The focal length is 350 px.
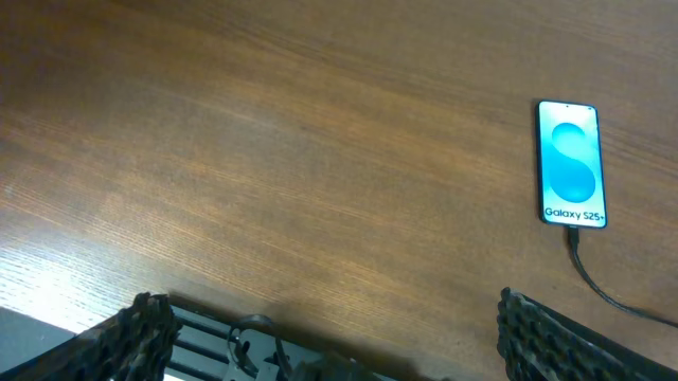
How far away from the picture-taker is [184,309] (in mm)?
359

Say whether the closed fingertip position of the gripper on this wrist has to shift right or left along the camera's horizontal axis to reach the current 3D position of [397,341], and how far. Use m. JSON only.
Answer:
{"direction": "right", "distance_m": 0.062}

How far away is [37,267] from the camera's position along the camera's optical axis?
363 millimetres

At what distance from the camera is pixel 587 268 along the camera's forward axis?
1.276ft

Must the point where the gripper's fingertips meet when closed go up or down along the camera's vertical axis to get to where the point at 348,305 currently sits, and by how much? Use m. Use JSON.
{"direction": "down", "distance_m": 0.088}

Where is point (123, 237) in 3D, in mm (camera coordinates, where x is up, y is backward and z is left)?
(-51, -375, 237)

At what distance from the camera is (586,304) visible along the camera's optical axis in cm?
37.9

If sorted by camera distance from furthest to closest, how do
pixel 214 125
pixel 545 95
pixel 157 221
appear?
pixel 545 95
pixel 214 125
pixel 157 221

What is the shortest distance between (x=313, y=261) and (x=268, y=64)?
0.254 m

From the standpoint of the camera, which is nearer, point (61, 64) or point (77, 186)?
point (77, 186)

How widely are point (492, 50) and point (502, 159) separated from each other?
154mm

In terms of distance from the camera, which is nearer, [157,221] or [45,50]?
[157,221]

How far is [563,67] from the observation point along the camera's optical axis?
45.5 cm

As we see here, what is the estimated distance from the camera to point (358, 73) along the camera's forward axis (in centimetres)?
43.8

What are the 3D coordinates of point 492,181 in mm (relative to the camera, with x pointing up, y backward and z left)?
(12, -410, -182)

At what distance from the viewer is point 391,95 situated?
1.418 ft

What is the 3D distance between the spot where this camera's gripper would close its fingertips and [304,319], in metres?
0.288

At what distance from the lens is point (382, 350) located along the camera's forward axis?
358mm

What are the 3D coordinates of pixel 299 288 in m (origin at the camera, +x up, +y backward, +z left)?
(-0.104, -0.370, 0.043)

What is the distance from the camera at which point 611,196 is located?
41.2cm

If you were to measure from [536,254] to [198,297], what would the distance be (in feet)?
1.238

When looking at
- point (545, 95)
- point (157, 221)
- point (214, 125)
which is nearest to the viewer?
point (157, 221)

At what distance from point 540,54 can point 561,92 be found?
0.060m

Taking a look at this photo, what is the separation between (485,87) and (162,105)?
15.95 inches

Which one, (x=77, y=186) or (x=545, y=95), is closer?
(x=77, y=186)

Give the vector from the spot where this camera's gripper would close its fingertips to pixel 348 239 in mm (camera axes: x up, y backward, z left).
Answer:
(-20, -290, -10)

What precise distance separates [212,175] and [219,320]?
0.524 ft
